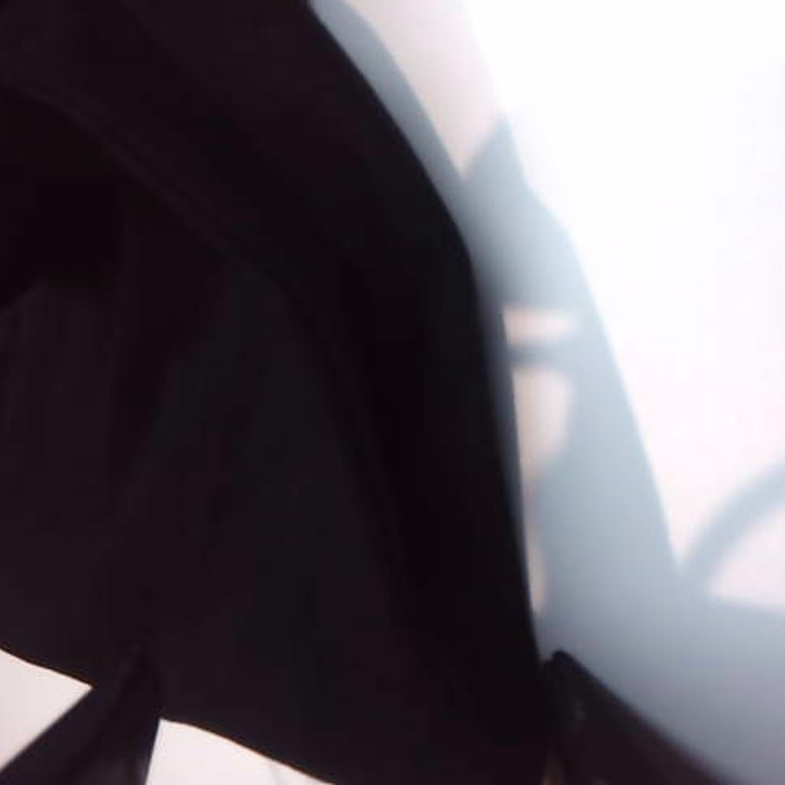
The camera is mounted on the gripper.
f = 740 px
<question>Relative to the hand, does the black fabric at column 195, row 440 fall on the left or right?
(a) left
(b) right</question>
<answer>(a)</answer>
